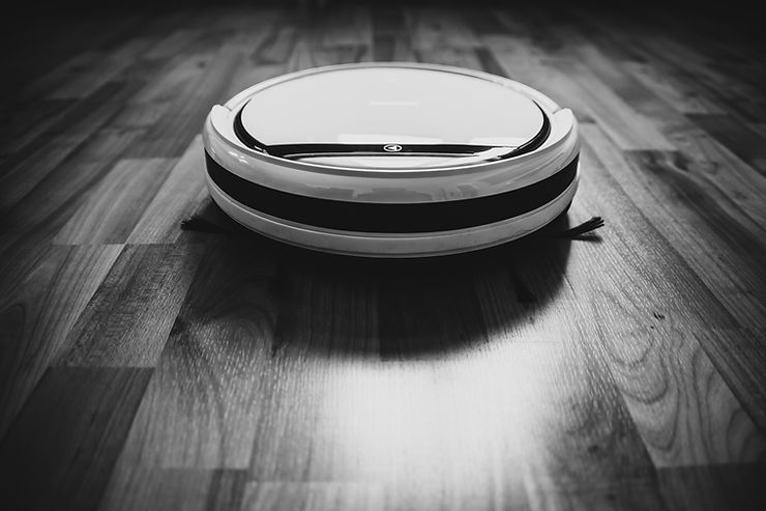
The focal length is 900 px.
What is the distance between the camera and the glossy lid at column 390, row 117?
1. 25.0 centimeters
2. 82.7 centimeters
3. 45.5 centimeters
2
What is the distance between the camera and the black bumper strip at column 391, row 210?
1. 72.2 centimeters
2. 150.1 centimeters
1
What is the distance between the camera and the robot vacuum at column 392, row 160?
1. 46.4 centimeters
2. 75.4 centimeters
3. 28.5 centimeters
2
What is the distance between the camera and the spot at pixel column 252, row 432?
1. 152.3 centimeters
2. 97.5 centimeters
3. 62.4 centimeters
3
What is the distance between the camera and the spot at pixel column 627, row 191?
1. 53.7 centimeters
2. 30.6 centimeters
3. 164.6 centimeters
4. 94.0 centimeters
4
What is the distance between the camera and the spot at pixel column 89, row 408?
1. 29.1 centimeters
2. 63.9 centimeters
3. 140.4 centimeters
2
